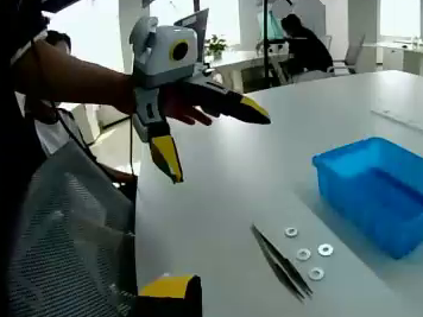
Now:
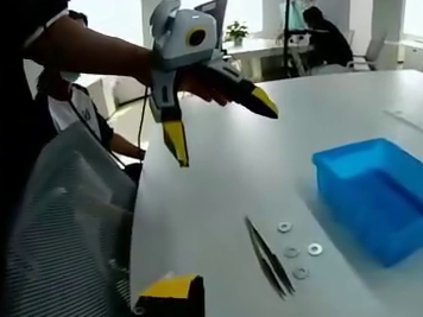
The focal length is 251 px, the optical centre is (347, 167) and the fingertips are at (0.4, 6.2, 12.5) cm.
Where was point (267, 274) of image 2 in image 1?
[281, 278]
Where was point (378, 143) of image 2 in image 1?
[373, 141]
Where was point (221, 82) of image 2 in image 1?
[207, 95]
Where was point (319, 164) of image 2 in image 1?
[319, 166]
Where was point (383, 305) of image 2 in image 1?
[394, 298]
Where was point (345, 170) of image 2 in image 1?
[346, 169]
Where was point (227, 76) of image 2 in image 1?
[212, 89]
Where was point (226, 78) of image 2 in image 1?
[211, 91]
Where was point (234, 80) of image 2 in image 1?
[220, 92]
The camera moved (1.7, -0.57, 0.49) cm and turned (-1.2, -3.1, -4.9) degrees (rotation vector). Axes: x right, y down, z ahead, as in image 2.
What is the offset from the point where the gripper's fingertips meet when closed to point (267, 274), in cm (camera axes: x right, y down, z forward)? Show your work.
Same point in image 1: (281, 278)
Lens distortion: large, but it has little effect on this depth
With the camera's turn undone = (281, 278) rotated by (1.2, 3.1, 4.9) degrees = (287, 265)
Shift in x = 287 - 267 = 20 px
Pixels from centre = 287 - 347 = -60 px
Depth = (focal length * move right - pixels from centre * move ahead) / shift = (251 * 1.7 - (-60) * 0.49) / 20 = (426.7 - (-29.4)) / 20 = 456.1 / 20 = 22.8 cm
Right of the camera ≈ -8.0 cm
Down from the camera ≈ 10.7 cm
From the fingertips = (right, down, depth) - fingertips = (-8.0, 10.7, 22.8) - (0.4, 6.2, 12.5) = (-8.4, 4.5, 10.3) cm
If I closed now, would that point be between the fingertips? no
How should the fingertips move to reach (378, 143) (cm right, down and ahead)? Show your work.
Same point in image 1: (373, 141)
Lens distortion: small
With the camera's turn undone = (373, 141) rotated by (1.2, 3.1, 4.9) degrees = (389, 138)
Shift in x = 389 - 378 = 11 px
Pixels from centre = 389 - 347 = 42 px
Depth = (focal length * move right - pixels from centre * move ahead) / shift = (251 * 1.7 - 42 * 0.49) / 11 = (426.7 - 20.58) / 11 = 406.12 / 11 = 36.9 cm
Right of the camera ≈ 4.6 cm
Down from the camera ≈ -3.7 cm
From the fingertips = (right, down, depth) - fingertips = (4.6, -3.7, 36.9) - (0.4, 6.2, 12.5) = (4.2, -9.9, 24.4) cm
If I closed now, would that point be between the fingertips? no
